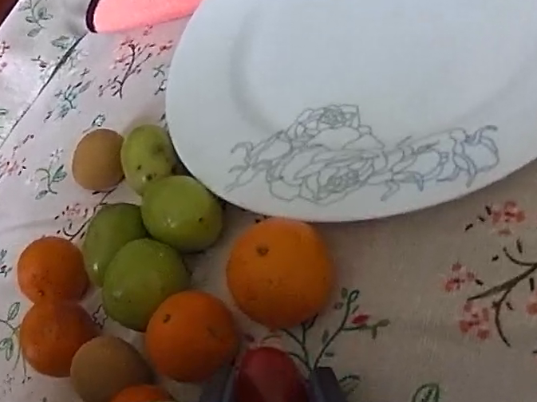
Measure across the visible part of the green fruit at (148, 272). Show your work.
Physical size ≈ 3.3 cm
Opposite edges: (108, 313), (172, 249)
Size in the image = √((172 − 108)² + (313 − 249)²) = 91 px
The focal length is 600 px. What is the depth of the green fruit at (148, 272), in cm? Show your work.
Distance from the camera = focal length × physical size / size in the image = 600 × 3.3 / 91 = 21.8 cm
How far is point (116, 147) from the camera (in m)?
0.268
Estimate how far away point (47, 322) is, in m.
0.217
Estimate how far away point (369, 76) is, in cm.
22.0
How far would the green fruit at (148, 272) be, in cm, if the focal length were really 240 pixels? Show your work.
Distance from the camera = focal length × physical size / size in the image = 240 × 3.3 / 91 = 8.7 cm
